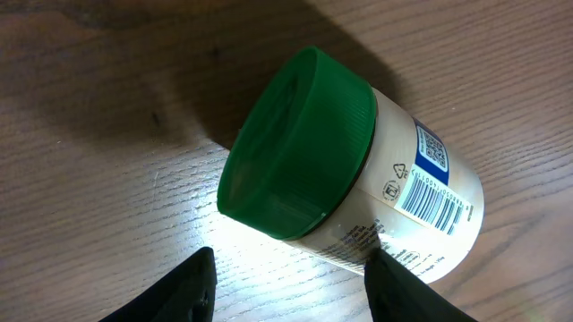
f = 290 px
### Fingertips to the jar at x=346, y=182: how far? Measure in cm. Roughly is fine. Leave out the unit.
4

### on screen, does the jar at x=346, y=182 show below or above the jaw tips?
above

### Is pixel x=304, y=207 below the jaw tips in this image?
no

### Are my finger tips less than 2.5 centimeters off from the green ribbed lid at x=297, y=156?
no

